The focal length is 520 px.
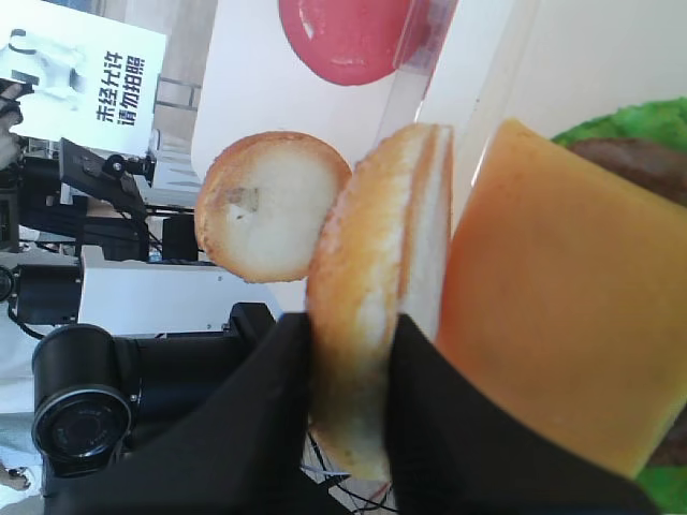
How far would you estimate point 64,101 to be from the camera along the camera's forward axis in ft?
8.814

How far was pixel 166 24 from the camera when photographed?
3.312 metres

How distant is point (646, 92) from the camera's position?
0.589ft

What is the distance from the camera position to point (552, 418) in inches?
5.80

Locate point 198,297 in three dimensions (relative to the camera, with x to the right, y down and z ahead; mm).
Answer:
(-285, 109, 1008)

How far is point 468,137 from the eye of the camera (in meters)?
0.250

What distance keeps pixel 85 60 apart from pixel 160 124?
0.655 meters

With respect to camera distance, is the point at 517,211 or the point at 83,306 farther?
the point at 83,306

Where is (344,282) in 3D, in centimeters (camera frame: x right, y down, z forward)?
(-0.1, 0.8, 10.6)

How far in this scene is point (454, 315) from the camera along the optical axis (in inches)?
7.02

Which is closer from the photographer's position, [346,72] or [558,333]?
[558,333]

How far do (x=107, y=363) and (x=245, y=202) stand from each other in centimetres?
20.4

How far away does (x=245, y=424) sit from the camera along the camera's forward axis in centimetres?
7.4

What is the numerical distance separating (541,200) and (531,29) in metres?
0.107

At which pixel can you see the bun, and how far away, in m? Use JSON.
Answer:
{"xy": [370, 311], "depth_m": 0.104}

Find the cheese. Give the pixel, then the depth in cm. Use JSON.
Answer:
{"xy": [558, 323], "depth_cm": 14.6}

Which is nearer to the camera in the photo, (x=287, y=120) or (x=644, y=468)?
(x=644, y=468)

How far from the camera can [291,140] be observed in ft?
0.948

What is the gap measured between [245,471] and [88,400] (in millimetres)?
361
